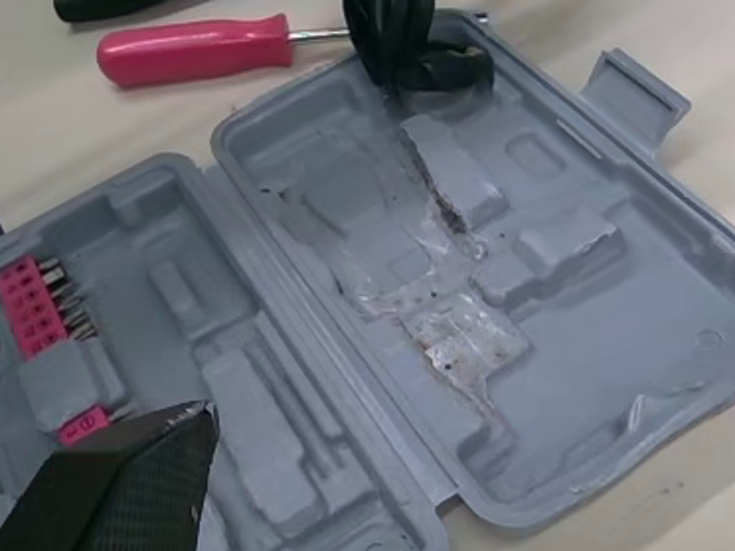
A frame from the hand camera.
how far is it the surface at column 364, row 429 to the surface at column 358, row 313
4.7 cm
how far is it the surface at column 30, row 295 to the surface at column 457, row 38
19.4 cm
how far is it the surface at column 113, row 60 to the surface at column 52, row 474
31.3 cm
